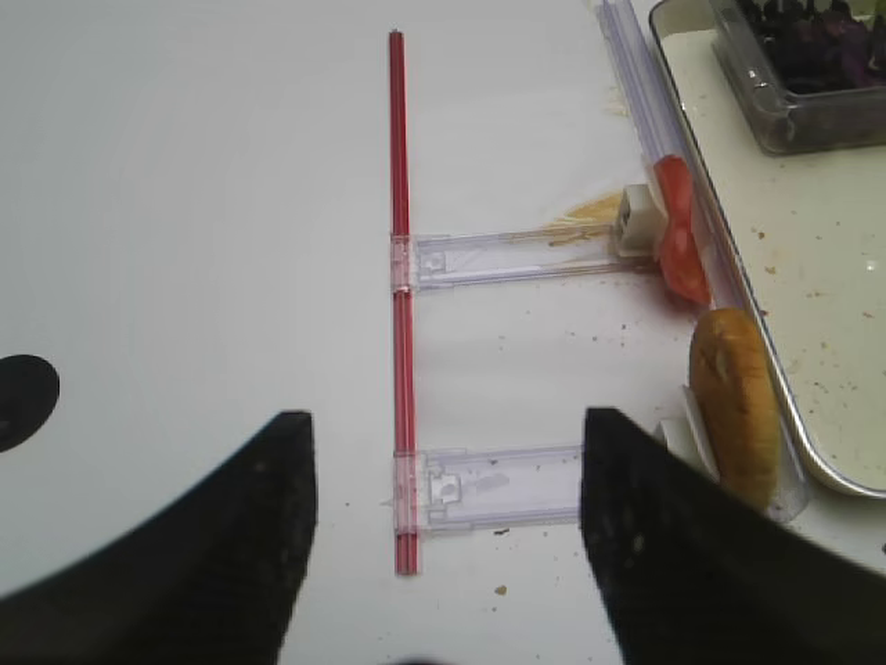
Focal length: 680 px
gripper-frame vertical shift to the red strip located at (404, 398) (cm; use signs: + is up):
-10
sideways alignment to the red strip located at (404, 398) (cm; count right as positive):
-2
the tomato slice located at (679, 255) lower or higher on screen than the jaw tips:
higher
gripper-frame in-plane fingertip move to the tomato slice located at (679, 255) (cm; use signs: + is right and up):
(+12, -3)
